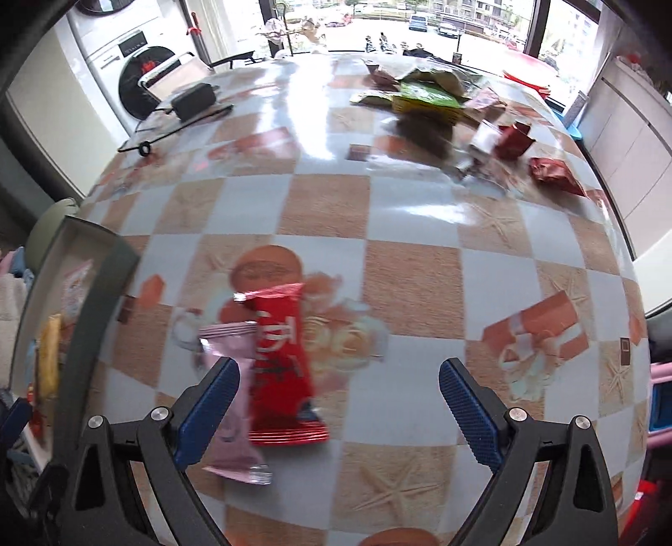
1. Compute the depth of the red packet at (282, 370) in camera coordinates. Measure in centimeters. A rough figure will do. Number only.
12
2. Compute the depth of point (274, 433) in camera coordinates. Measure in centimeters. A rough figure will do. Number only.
12
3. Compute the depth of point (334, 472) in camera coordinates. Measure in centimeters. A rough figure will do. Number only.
12
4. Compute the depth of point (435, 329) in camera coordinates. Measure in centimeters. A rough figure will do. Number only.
14
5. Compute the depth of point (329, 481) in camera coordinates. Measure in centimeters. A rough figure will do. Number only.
11
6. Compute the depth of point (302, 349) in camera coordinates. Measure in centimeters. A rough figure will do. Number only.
13
